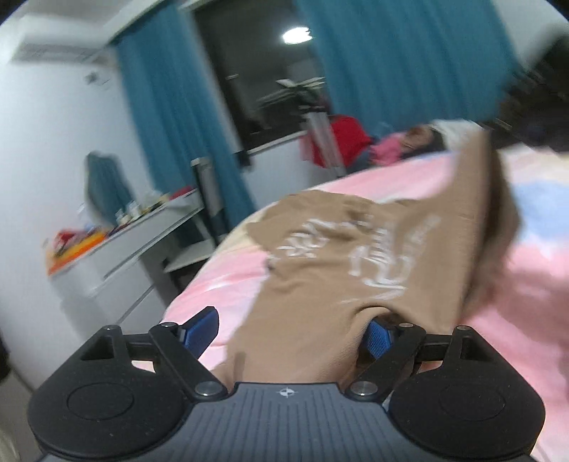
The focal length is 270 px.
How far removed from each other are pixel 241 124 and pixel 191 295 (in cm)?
177.9

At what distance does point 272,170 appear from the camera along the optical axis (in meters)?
1.89

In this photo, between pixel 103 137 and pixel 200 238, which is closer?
pixel 103 137

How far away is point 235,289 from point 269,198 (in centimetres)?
159.2

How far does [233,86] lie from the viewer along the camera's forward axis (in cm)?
181.0

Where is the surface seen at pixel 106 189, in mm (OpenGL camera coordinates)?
(-1157, 365, -1416)

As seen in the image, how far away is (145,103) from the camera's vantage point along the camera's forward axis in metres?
1.70

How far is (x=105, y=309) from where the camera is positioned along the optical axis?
36.45 inches

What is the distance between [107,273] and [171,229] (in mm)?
574

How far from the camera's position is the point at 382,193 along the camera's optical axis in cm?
57.6

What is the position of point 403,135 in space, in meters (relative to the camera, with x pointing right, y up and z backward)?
(0.721, 0.669, -1.390)

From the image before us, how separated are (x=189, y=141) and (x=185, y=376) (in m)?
2.05

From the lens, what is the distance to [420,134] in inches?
47.99

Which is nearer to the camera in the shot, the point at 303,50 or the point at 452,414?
the point at 452,414

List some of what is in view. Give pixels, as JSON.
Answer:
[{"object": "T-shirt", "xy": [341, 270]}]

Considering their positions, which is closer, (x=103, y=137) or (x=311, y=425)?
(x=311, y=425)

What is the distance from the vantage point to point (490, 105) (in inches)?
50.58

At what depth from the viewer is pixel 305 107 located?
3.778 ft
